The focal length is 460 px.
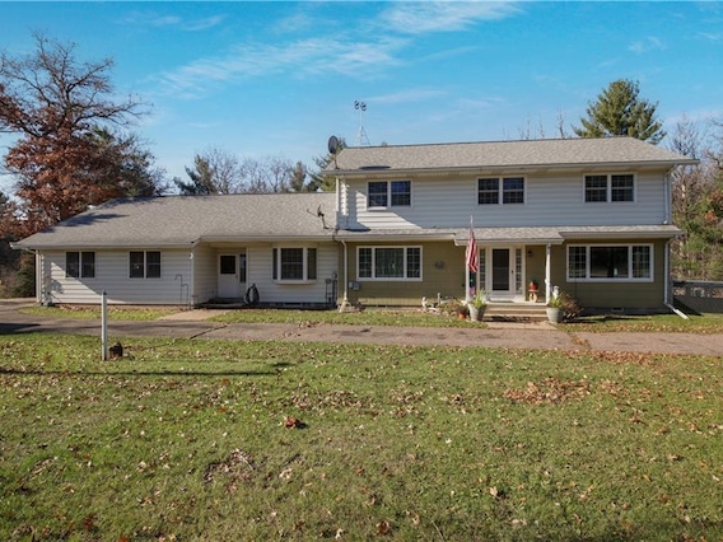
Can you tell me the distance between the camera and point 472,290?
55.1 feet

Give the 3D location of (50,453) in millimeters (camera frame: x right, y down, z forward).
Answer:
(-3155, 1853, 4726)

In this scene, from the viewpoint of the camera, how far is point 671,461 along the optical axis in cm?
437

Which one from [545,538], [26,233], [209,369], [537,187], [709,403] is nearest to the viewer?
[545,538]

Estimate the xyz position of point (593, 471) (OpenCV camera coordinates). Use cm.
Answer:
(214, 185, 420)

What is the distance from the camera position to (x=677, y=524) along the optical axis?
134 inches

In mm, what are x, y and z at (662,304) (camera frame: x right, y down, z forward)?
(10733, 1201, 16226)

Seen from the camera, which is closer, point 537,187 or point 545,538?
point 545,538

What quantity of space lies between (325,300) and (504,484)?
14.7 meters

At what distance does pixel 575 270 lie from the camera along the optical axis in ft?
55.5

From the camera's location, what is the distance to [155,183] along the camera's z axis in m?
41.5

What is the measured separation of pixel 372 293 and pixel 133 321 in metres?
8.32

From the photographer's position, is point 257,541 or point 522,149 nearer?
point 257,541

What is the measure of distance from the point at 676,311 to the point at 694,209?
15790 millimetres

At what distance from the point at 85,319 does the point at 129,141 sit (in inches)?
982

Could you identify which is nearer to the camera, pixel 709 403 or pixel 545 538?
pixel 545 538

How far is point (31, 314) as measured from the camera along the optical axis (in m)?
17.1

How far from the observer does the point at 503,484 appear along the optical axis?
401cm

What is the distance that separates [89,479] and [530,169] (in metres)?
16.3

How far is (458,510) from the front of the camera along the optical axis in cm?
362

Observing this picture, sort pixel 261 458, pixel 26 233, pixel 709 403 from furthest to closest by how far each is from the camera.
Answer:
pixel 26 233 > pixel 709 403 > pixel 261 458

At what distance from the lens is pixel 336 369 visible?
26.4 feet

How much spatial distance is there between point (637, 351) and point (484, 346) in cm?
322
